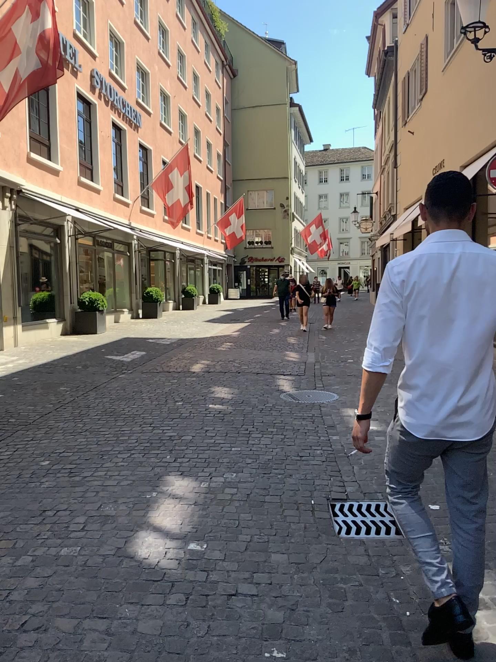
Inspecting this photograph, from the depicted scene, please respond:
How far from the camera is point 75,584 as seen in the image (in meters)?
2.50

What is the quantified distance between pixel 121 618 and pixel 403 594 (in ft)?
3.98

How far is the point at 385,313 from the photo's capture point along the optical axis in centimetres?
194

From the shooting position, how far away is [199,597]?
94.3 inches

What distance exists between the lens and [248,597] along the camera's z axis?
2.40 meters

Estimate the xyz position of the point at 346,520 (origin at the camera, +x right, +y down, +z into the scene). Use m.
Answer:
(0.57, 1.12, 3.24)

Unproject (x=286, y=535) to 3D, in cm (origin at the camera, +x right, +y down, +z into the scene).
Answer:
(21, 112, 301)

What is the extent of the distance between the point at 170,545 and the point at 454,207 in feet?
7.01

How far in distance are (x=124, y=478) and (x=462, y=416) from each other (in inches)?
104

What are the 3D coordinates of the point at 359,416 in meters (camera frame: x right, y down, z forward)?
(0.42, 0.33, 2.10)

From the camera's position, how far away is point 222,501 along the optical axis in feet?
11.3

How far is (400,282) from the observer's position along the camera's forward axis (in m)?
1.89

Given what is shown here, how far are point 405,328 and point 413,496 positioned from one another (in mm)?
645

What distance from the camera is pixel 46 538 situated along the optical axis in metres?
2.99

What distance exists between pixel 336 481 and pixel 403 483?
186cm

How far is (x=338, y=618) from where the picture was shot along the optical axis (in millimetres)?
2273

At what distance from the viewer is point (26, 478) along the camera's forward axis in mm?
3928
